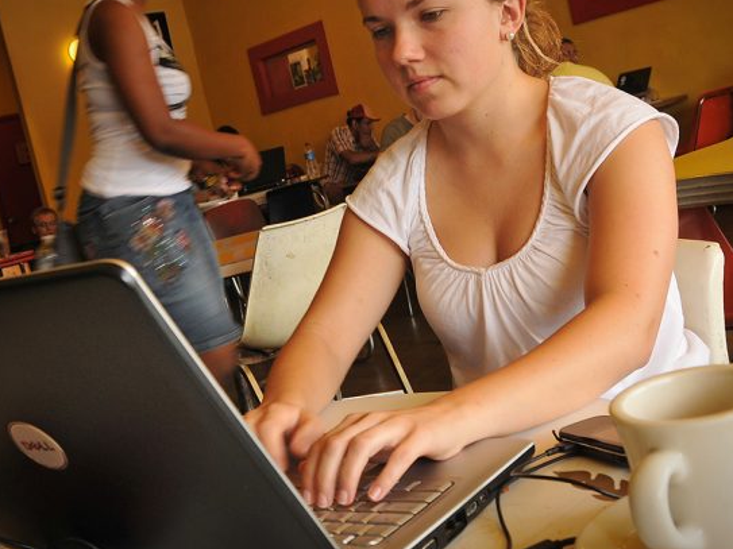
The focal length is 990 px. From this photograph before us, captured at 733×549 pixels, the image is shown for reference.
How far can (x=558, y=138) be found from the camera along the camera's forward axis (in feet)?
4.17

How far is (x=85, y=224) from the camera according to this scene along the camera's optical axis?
2.24 meters

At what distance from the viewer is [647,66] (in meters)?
7.72

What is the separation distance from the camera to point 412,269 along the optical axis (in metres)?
1.49

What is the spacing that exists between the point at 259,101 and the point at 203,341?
896 centimetres

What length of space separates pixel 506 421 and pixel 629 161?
1.37ft

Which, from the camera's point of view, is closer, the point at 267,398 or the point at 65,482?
the point at 65,482

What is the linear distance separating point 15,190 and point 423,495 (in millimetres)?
11995

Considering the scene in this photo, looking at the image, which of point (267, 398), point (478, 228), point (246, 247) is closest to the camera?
point (267, 398)

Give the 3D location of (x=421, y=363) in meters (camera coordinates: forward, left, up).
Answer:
(4.46, -0.25, -0.40)

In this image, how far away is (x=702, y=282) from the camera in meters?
1.34

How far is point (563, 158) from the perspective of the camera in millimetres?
1255

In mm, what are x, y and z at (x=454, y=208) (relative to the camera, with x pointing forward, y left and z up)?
(1400, -124, 94)

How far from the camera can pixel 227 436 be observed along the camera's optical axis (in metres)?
0.59

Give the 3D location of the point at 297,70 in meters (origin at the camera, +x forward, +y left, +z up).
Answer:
(10.37, 0.73, 2.16)

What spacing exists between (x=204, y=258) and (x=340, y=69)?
7.85 meters

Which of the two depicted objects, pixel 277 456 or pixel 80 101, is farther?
pixel 80 101

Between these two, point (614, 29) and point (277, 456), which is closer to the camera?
point (277, 456)

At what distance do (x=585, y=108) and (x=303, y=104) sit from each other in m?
9.35

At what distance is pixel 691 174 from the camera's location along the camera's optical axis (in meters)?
2.69

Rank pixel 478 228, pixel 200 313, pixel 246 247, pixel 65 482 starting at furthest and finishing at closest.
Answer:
pixel 246 247 → pixel 200 313 → pixel 478 228 → pixel 65 482

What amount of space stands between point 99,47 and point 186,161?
0.32 metres

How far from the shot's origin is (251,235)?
408cm
